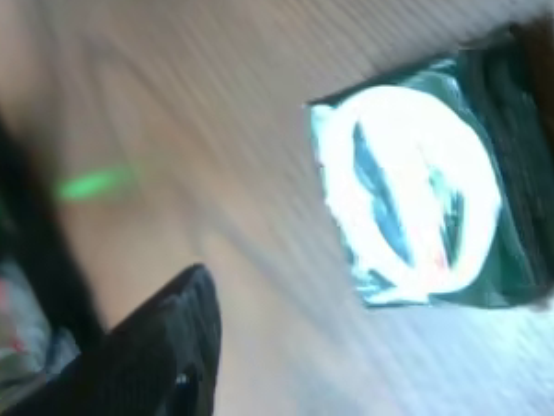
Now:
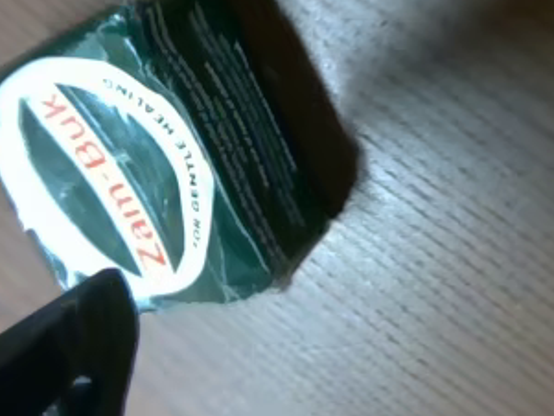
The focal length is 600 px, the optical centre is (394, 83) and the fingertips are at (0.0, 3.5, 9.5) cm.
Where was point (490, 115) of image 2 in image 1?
out of view
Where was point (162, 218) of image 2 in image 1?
[449, 227]
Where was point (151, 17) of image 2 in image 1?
[473, 64]
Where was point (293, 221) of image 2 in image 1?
out of view
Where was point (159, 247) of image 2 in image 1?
[441, 252]
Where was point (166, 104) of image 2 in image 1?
[473, 134]
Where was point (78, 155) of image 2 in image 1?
[391, 165]
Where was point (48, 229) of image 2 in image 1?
[351, 221]
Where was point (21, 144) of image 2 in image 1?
[350, 150]
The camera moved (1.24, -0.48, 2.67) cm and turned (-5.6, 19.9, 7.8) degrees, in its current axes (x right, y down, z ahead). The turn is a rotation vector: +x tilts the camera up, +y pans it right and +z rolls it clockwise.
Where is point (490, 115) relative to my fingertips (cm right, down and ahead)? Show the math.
In image 1: out of view, so can't triangulate
Estimated depth: about 11.4 cm
Right of the camera = (x - centre x) * depth / focal length = (490 - 394) * 11.4 / 600 = 1.8 cm
Down from the camera = (y - centre y) * depth / focal length = (115 - 83) * 11.4 / 600 = 0.6 cm
Offset = (right, down, depth) - fingertips = (1.8, 0.6, 11.4) - (0.0, 3.5, 9.5) = (1.8, -2.9, 1.9) cm
Would the fingertips close on that exact spot? no
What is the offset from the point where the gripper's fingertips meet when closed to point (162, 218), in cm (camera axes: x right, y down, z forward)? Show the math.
In image 1: (449, 227)
Lens distortion: small
Without the rotation = (449, 227) rotated by (5.6, -19.9, -7.8) degrees = (254, 174)
Disparity in x = 254 - 162 = 92 px
Pixels from centre = 254 - 394 = -140 px
Depth = (focal length * move right - pixels from centre * move ahead) / disparity = (600 * 1.24 - (-140) * 2.67) / 92 = (744 - (-373.8)) / 92 = 1117.8 / 92 = 12.2 cm
Right of the camera = (x - centre x) * depth / focal length = (162 - 394) * 12.2 / 600 = -4.7 cm
Down from the camera = (y - centre y) * depth / focal length = (218 - 83) * 12.2 / 600 = 2.7 cm
Offset = (right, down, depth) - fingertips = (-4.7, 2.7, 12.2) - (0.0, 3.5, 9.5) = (-4.7, -0.8, 2.7) cm
Would the fingertips close on that exact spot? no
